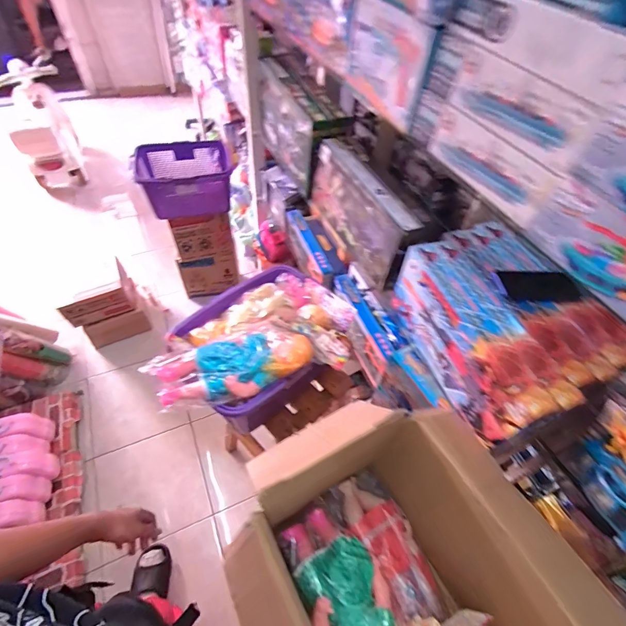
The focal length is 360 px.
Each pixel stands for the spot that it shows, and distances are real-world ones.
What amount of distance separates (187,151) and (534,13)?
4.565ft

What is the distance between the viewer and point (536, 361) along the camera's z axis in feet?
2.014

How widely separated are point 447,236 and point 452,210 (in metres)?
0.322

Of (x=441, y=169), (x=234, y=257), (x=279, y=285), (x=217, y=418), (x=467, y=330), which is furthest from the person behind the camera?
(x=234, y=257)

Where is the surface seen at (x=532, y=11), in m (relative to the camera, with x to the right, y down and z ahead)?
(0.268, -0.368, 0.434)

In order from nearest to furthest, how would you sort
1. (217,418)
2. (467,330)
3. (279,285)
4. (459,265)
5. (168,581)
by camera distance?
(467,330)
(459,265)
(279,285)
(168,581)
(217,418)

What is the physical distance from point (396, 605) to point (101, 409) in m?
1.377

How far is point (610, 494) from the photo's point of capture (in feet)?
1.725

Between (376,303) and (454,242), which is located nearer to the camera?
(454,242)

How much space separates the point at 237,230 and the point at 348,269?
1165 millimetres

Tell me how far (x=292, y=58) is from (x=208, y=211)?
69.2 cm

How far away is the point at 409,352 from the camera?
875mm

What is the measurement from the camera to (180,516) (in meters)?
1.391

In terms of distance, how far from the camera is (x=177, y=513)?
1.395m

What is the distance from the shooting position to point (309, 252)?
4.094 ft

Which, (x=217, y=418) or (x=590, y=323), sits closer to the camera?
(x=590, y=323)

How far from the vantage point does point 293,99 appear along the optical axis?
3.538 feet

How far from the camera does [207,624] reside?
111.0cm

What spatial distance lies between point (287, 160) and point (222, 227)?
1.876 feet

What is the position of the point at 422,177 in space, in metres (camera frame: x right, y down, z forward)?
(0.352, -0.436, 1.142)

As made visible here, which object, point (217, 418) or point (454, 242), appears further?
point (217, 418)

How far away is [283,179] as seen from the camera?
1.463 meters

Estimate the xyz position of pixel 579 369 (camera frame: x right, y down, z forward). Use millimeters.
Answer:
(458, 98, 610)
